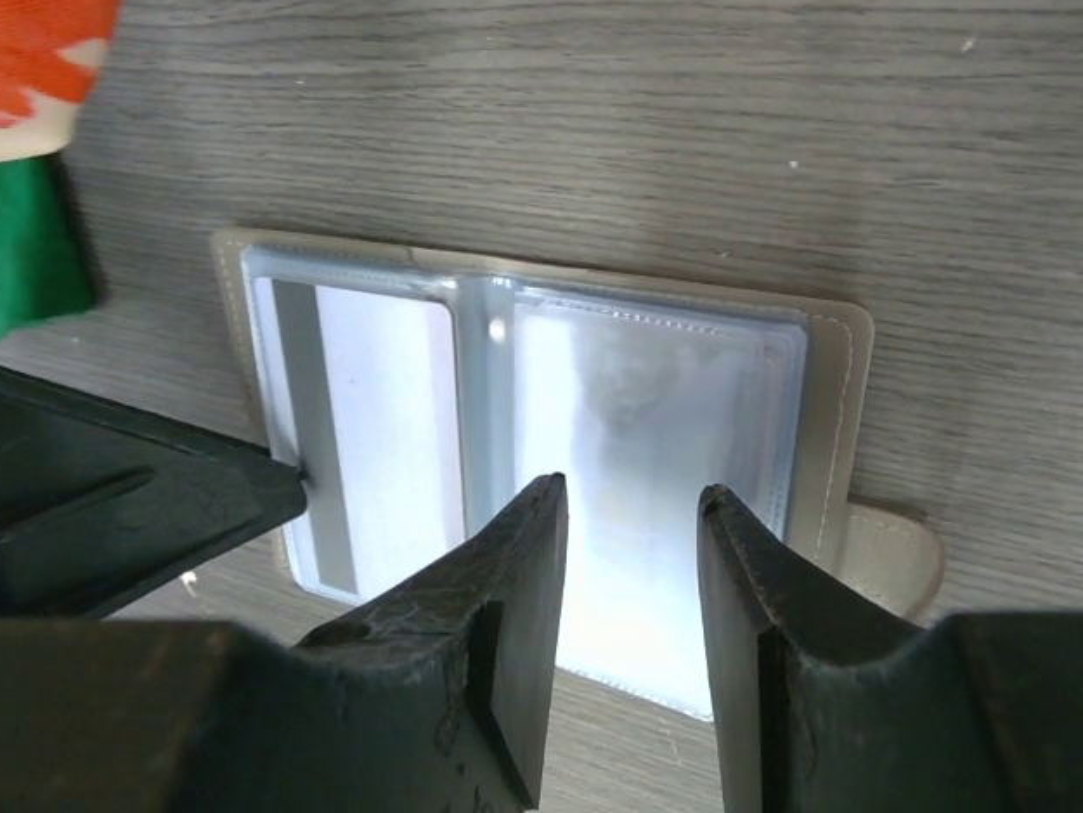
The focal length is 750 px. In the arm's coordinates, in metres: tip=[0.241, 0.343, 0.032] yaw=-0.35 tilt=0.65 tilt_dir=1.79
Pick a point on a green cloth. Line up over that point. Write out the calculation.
Green cloth: pixel (2, 271)
Spot straight below the gripper: (652, 472)
Error right in the image ≈ -0.188 m
Error up in the image ≈ 0.034 m
Image right, in the arm's axes = (cos(yaw), sin(yaw)) = (cos(-0.35), sin(-0.35)) = (0.939, -0.343)
Image up, in the arm's axes = (-sin(yaw), cos(yaw)) = (0.343, 0.939)
Move = error right × image right + error up × image up = -0.188 × (0.939, -0.343) + 0.034 × (0.343, 0.939) = (-0.165, 0.096) m
Goal = tip + move = (0.241, 0.343) + (-0.165, 0.096) = (0.076, 0.439) m
Length of the move = √((-0.165)² + 0.096²) = 0.191 m
Already lined up (within 0.02 m)? 0.191 ≥ 0.02, so no
